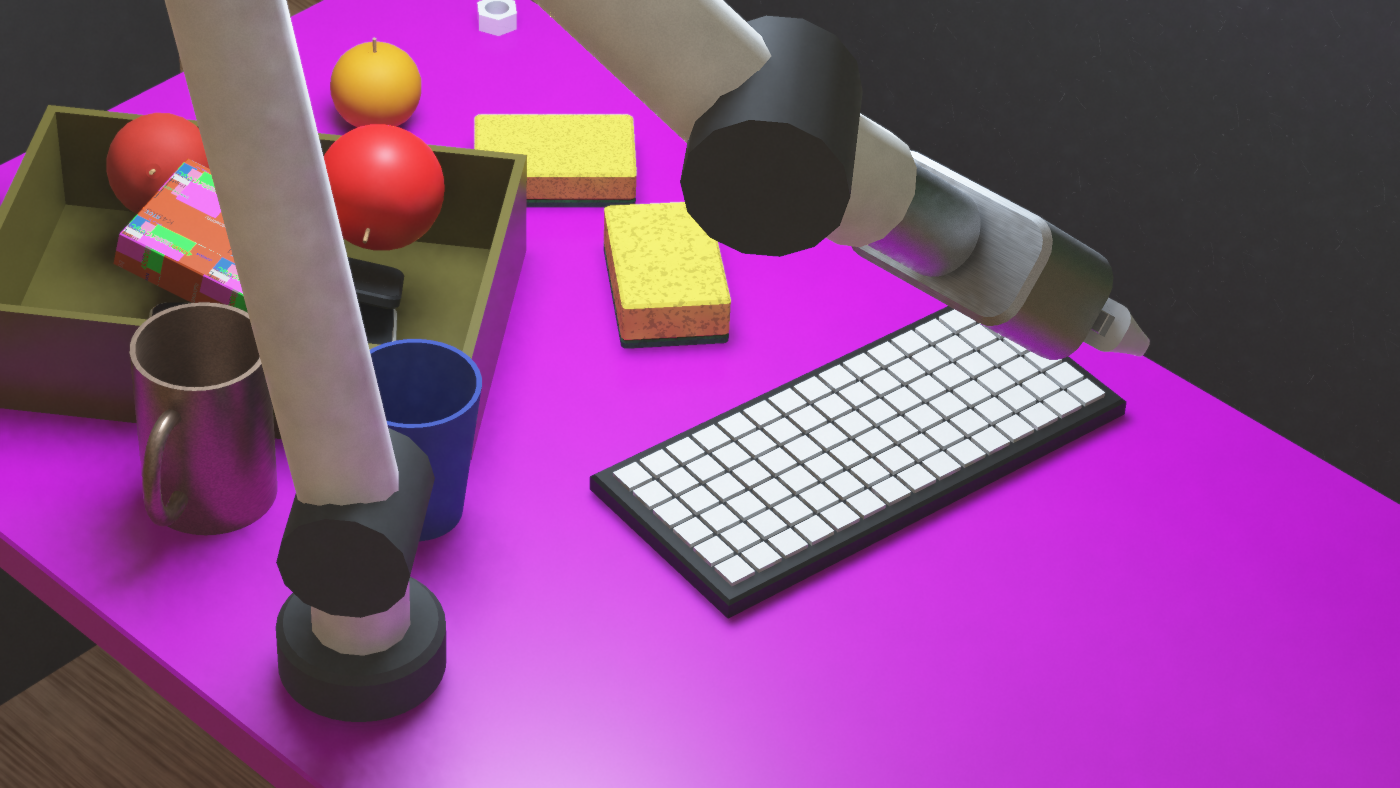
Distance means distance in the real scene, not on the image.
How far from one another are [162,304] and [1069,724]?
0.615 m

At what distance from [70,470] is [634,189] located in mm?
416

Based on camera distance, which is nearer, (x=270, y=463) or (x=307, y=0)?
(x=270, y=463)

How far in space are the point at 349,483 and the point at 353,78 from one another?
0.521m

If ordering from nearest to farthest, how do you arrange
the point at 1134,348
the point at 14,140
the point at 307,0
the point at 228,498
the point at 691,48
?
1. the point at 691,48
2. the point at 1134,348
3. the point at 228,498
4. the point at 14,140
5. the point at 307,0

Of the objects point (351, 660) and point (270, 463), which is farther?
point (270, 463)

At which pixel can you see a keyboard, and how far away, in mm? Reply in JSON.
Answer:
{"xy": [849, 455], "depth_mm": 1869}

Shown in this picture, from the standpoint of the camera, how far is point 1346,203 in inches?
84.33

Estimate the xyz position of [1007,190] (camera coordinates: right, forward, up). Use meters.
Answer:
(0.226, 2.368, 0.149)

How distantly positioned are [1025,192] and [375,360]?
2.311 ft

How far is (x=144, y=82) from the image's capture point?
8.578ft

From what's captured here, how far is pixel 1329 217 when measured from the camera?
215.8 centimetres

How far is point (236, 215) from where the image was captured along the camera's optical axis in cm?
152.6

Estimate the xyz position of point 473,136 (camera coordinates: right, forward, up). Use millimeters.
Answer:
(-149, 2119, 169)

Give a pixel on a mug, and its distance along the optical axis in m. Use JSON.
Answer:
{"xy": [203, 428], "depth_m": 1.769}

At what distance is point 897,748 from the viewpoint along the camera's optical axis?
171.7 centimetres

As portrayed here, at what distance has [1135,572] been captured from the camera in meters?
1.828

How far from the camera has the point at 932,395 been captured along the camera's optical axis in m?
1.912

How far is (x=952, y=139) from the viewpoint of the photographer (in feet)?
7.822
